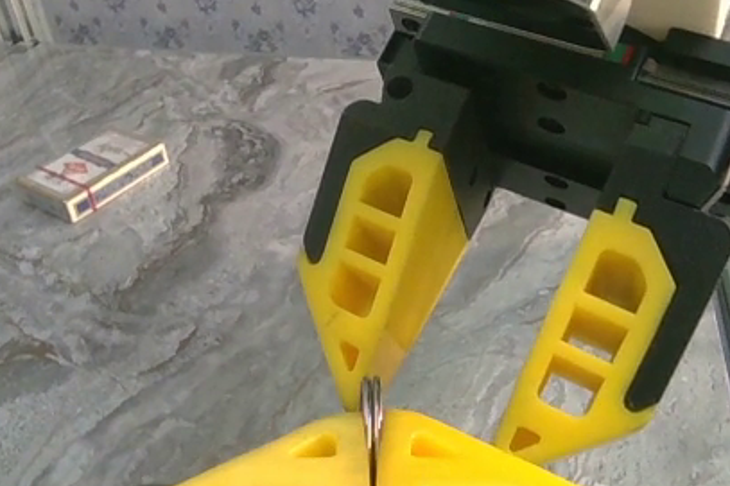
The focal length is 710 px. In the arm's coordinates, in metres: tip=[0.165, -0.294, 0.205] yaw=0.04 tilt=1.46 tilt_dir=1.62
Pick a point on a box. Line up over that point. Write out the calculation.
Box: pixel (72, 185)
Spot straight below the gripper: below the picture
Offset right in the picture ≈ -0.211 m
Offset up in the picture ≈ 0.345 m
Picture right, in the arm's axes = (cos(yaw), sin(yaw)) = (cos(0.04), sin(0.04)) = (0.999, 0.040)
Picture up, in the arm's axes = (-sin(yaw), cos(yaw)) = (-0.040, 0.999)
Move = offset right × picture right + offset up × picture up = -0.211 × (0.999, 0.040) + 0.345 × (-0.040, 0.999) = (-0.225, 0.336) m
New position = tip + move = (0.165, -0.294) + (-0.225, 0.336) = (-0.060, 0.042) m
Distance to move = √((-0.225)² + 0.336²) = 0.404 m
Already lined up (within 0.02 m)? 0.404 ≥ 0.02, so no
